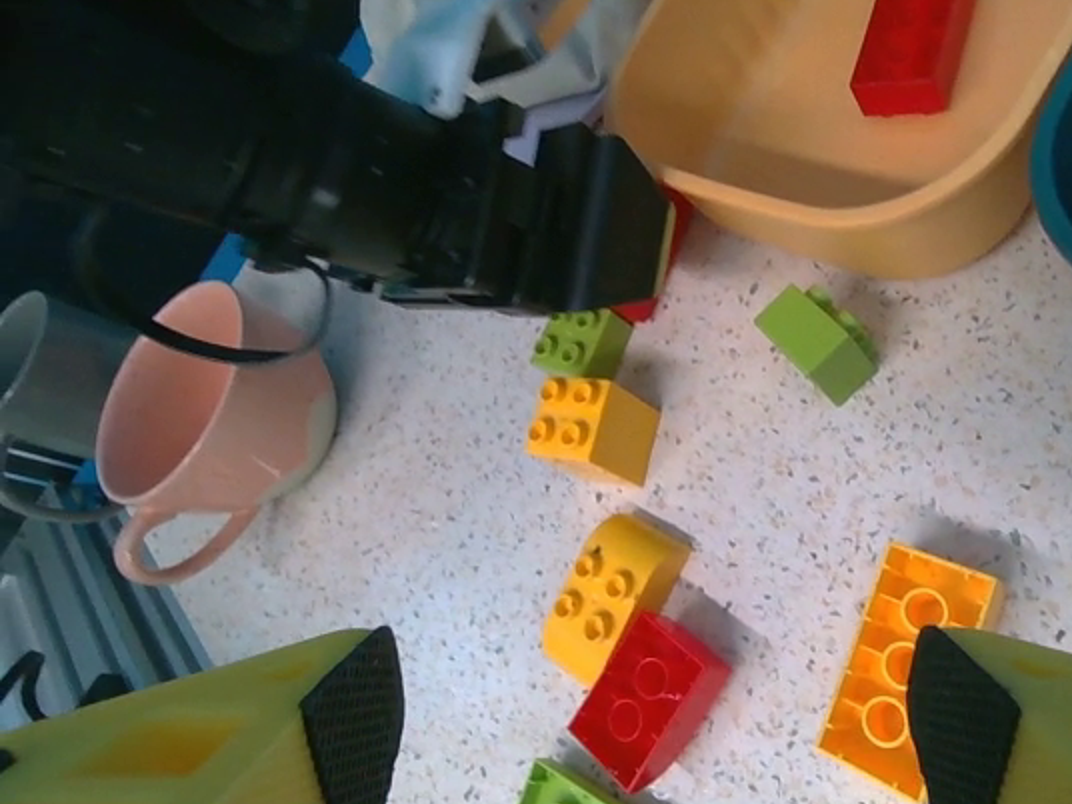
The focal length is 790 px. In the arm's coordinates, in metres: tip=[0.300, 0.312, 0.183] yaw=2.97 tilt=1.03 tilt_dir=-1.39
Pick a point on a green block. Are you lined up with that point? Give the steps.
Green block: pixel (815, 335)
Where the gripper would land if lowered straight down: (953, 730)
Gap right in the picture ≈ -0.016 m
Gap up in the picture ≈ 0.119 m
Picture right, in the arm's axes = (cos(yaw), sin(yaw)) = (cos(2.97), sin(2.97)) = (-0.985, 0.171)
Picture up, in the arm's axes = (-sin(yaw), cos(yaw)) = (-0.171, -0.985)
Move = gap right · picture right + gap up · picture up = -0.016 · (-0.985, 0.171) + 0.119 · (-0.171, -0.985) = (-0.005, -0.120) m
Target = tip + move = (0.300, 0.312) + (-0.005, -0.120) = (0.295, 0.192) m
Length of the move = √((-0.005)² + (-0.120)²) = 0.120 m
Lined up (within 0.02 m)? 0.120 ≥ 0.02, so no
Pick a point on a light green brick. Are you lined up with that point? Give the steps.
Light green brick: pixel (585, 345)
Where the gripper would land if lowered straight down: (953, 730)
Gap right in the picture ≈ -0.118 m
Gap up in the picture ≈ 0.151 m
Picture right, in the arm's axes = (cos(yaw), sin(yaw)) = (cos(2.97), sin(2.97)) = (-0.985, 0.171)
Picture up, in the arm's axes = (-sin(yaw), cos(yaw)) = (-0.171, -0.985)
Move = gap right · picture right + gap up · picture up = -0.118 · (-0.985, 0.171) + 0.151 · (-0.171, -0.985) = (0.090, -0.169) m
Target = tip + move = (0.300, 0.312) + (0.090, -0.169) = (0.390, 0.143) m
Length of the move = √(0.090² + (-0.169)²) = 0.191 m
Lined up (within 0.02 m)? 0.191 ≥ 0.02, so no
